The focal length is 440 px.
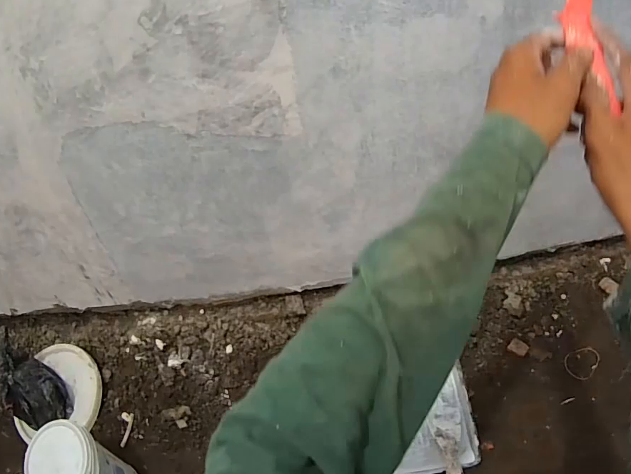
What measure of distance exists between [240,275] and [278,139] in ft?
1.148

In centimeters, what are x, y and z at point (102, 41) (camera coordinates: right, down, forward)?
(-36.5, -30.1, 60.9)

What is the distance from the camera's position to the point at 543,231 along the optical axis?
0.971 m

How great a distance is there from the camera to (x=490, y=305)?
100.0cm

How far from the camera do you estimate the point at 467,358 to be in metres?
0.899

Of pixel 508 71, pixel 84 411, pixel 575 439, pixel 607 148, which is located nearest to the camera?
pixel 607 148

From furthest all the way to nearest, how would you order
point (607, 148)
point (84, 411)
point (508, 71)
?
point (84, 411) → point (508, 71) → point (607, 148)

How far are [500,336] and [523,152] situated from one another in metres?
0.793

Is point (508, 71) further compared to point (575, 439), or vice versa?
point (575, 439)

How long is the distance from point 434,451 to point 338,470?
598 mm

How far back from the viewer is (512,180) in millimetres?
253

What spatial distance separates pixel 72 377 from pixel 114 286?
0.879ft

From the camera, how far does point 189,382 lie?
3.067ft

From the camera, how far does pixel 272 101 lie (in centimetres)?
71.3

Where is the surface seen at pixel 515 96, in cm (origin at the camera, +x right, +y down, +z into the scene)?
(13.0, -9.4, 26.1)

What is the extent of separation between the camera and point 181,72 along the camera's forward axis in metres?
0.666

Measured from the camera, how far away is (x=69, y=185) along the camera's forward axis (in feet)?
2.597

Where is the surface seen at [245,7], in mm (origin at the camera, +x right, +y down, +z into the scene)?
(-121, -340, 601)

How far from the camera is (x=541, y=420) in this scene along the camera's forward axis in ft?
2.581

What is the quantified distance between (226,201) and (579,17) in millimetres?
694

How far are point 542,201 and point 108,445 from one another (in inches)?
46.28

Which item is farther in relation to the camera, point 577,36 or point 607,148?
point 577,36
